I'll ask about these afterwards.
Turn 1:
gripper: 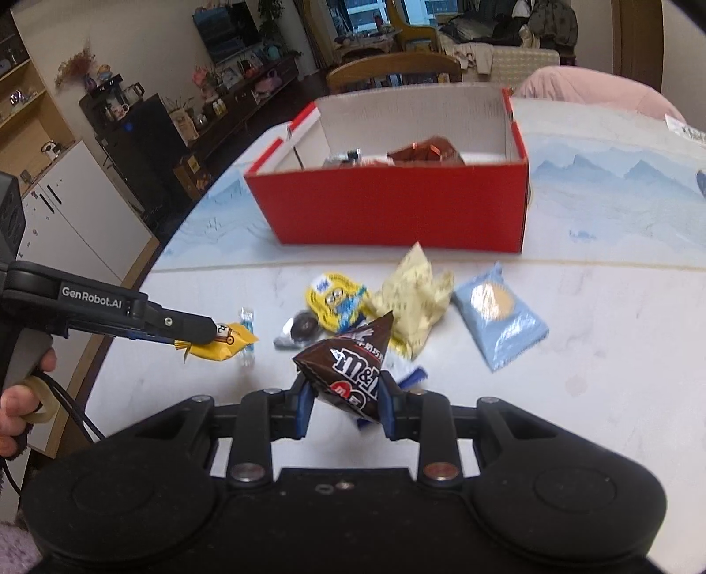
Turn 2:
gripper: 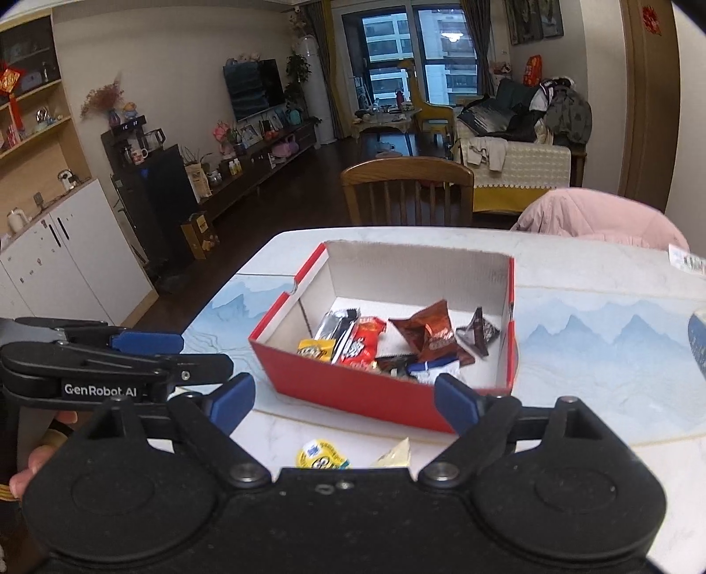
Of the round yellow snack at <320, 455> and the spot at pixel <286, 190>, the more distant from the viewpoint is the spot at pixel <286, 190>.
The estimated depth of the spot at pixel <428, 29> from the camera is 3461 mm.
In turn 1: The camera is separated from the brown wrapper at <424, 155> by 347 mm.
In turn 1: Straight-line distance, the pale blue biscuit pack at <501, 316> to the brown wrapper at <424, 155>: 209 mm.
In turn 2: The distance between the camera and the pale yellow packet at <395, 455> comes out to 294 mm.
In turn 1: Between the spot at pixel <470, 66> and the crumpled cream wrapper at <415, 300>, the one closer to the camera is the crumpled cream wrapper at <415, 300>.
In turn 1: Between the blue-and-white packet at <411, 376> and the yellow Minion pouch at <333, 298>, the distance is 114 mm.
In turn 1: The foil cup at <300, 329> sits 305 mm from the camera.
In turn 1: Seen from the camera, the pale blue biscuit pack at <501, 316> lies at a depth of 251 mm.
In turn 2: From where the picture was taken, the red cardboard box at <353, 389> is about 336 mm away.
